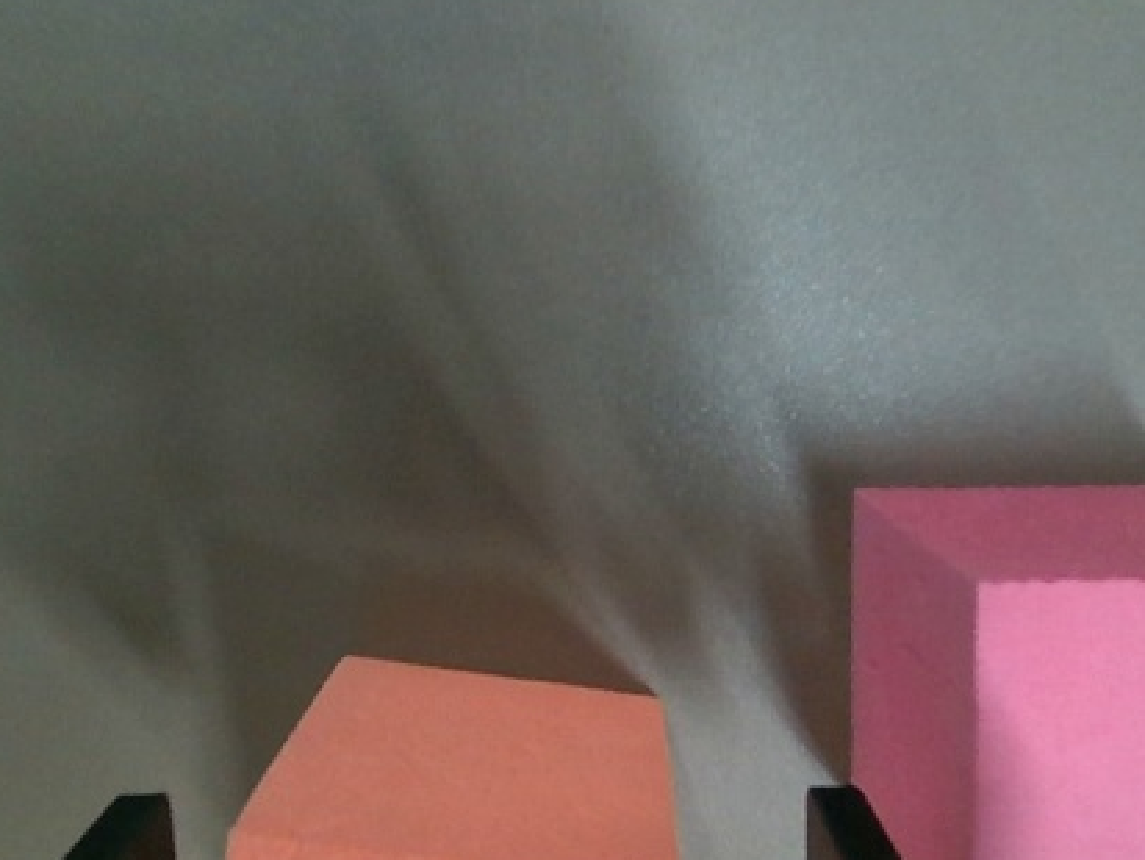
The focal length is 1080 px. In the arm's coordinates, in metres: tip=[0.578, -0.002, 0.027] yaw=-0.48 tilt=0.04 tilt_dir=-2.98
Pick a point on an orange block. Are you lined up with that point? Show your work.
Orange block: at (458, 850)
Going straight down, the gripper lands at: (493, 802)
Error right in the image ≈ -0.002 m
Error up in the image ≈ 0.007 m, after correcting for the viewing angle (in raw pixels, the point is below the landing spot)
Image right, in the arm's axes = (cos(yaw), sin(yaw)) = (cos(-0.48), sin(-0.48)) = (0.887, -0.462)
Image up, in the arm's axes = (-sin(yaw), cos(yaw)) = (0.462, 0.887)
Move = error right · image right + error up · image up = -0.002 · (0.887, -0.462) + 0.007 · (0.462, 0.887) = (0.001, 0.007) m
Target = tip + move = (0.578, -0.002) + (0.001, 0.007) = (0.579, 0.005) m
Length of the move = √(0.001² + 0.007²) = 0.007 m
Lined up (within 0.02 m)? 0.007 < 0.02, so yes
